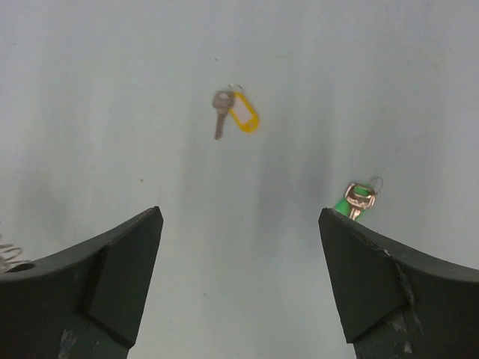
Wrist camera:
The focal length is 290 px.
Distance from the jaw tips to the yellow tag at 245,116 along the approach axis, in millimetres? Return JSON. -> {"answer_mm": 168}
